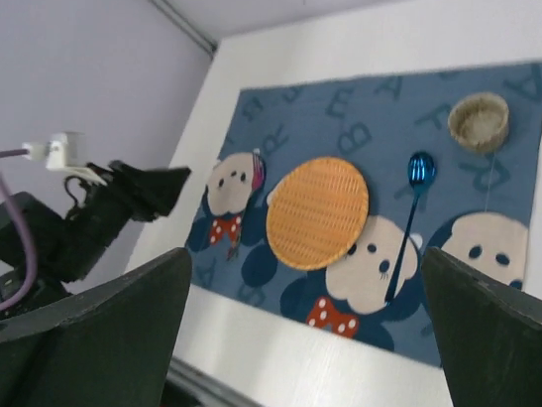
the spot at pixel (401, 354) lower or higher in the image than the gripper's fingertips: lower
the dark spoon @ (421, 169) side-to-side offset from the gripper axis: 0.147 m to the right
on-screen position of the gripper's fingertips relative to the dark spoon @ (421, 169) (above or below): below
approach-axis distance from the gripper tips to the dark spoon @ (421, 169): 0.286 m
